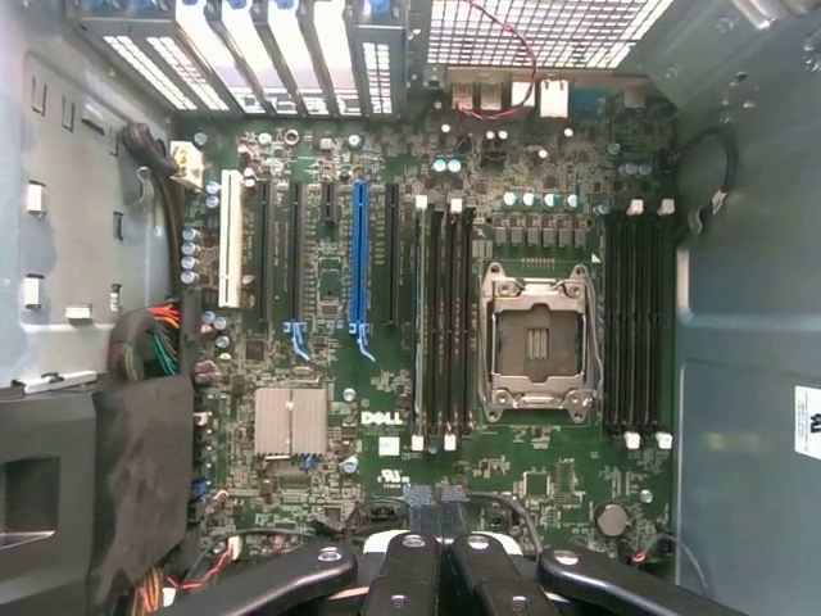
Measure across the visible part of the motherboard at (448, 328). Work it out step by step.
True size: about 30.3 cm
Opposite edges: (202, 328), (668, 328)
Apparent size = 668 - 202 = 466 px
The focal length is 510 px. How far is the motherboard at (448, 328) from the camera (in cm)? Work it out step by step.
Depth = focal length * true size / apparent size = 510 * 30.3 / 466 = 33.2 cm
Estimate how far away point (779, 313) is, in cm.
24.5
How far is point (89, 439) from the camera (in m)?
0.21
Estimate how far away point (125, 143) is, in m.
0.27
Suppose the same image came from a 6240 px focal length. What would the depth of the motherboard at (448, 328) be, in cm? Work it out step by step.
Depth = focal length * true size / apparent size = 6240 * 30.3 / 466 = 405.7 cm
